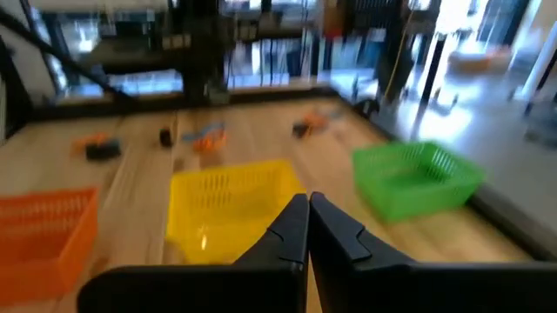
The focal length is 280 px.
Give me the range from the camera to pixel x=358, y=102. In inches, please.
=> Approximately 27.2 in
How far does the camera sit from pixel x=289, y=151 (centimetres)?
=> Approximately 52.5 cm
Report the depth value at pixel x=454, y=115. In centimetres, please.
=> Approximately 291.9 cm
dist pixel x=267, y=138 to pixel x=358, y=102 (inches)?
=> Approximately 10.4 in
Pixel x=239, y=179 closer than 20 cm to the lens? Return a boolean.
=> False
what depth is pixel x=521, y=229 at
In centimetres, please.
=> Approximately 33.7 cm
